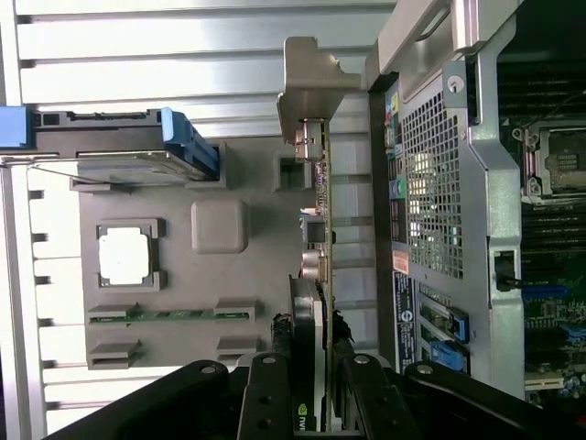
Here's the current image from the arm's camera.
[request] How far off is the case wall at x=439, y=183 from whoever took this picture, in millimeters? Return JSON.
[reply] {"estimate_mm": 225}
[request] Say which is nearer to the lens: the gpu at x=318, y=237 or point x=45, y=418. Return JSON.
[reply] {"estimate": "gpu at x=318, y=237"}
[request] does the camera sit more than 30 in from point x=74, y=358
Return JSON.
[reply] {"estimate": false}
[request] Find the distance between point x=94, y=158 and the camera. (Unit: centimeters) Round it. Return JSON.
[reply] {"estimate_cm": 18}
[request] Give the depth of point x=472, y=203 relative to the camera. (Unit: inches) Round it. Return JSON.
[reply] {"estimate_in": 7}
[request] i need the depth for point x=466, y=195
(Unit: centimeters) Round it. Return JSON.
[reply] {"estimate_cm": 19}
